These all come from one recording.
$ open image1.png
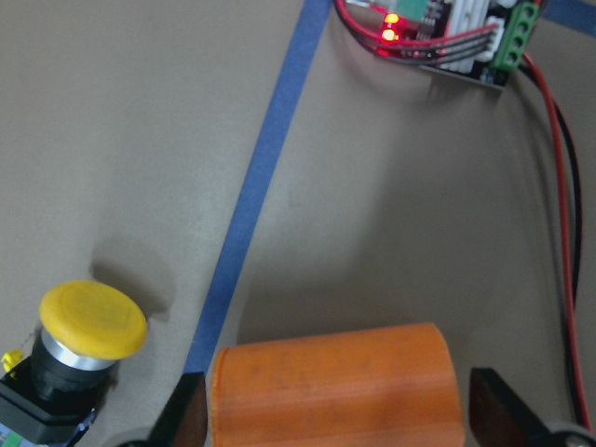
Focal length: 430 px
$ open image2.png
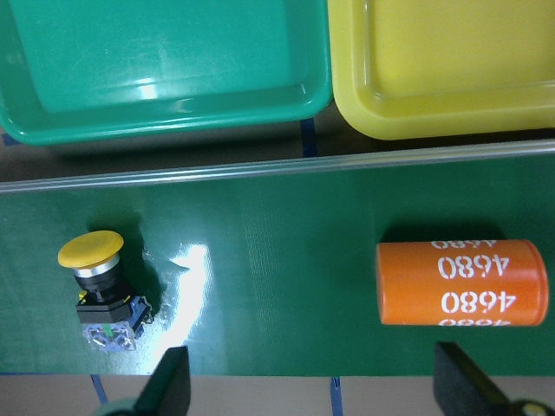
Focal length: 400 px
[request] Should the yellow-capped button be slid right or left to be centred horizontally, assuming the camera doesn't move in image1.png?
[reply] right
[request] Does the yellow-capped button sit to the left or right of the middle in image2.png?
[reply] left
